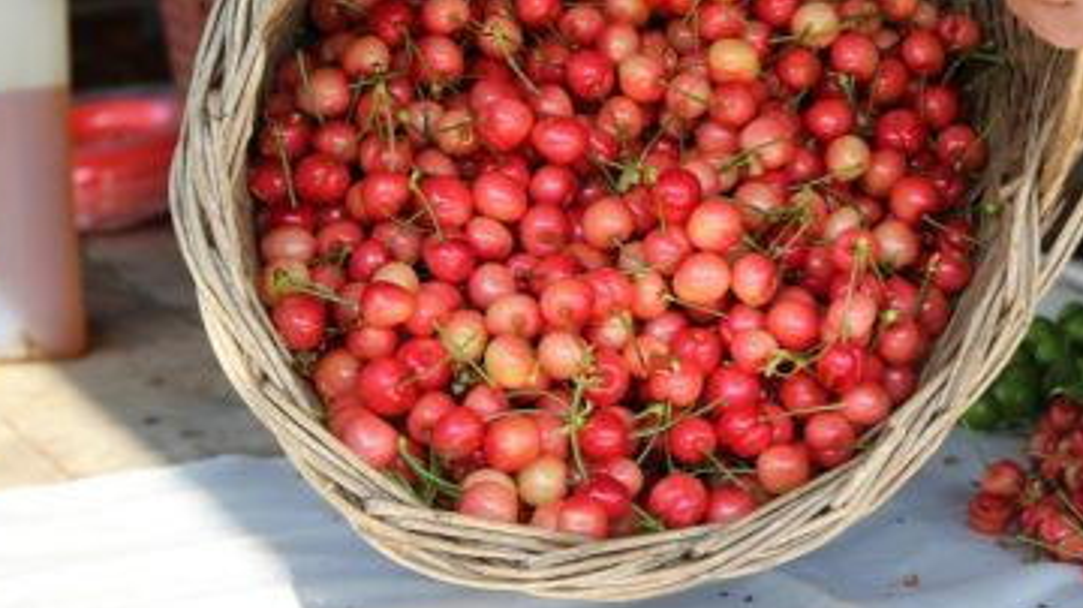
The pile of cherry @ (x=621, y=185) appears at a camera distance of 106.8 cm.
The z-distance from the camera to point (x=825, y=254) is 105.6 cm.
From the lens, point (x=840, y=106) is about 108.9 cm away.
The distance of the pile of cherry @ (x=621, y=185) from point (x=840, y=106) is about 8.0 cm.
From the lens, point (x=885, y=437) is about 99.0 cm away.
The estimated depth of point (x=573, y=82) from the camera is 108.5 cm.
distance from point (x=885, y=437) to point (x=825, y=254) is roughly 8.8 cm
